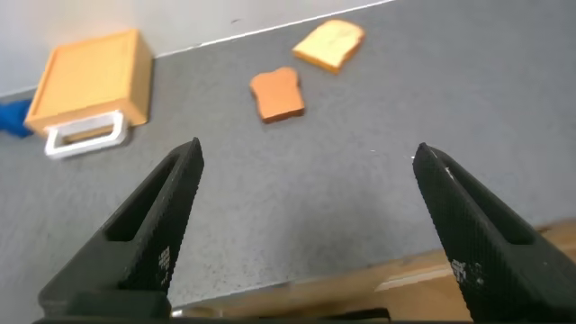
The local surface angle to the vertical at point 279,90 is 88 deg.
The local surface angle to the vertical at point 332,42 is 90 deg.
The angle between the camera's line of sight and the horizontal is 59 deg.
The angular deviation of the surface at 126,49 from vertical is 88 deg.
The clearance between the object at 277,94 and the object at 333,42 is 0.04 metres.
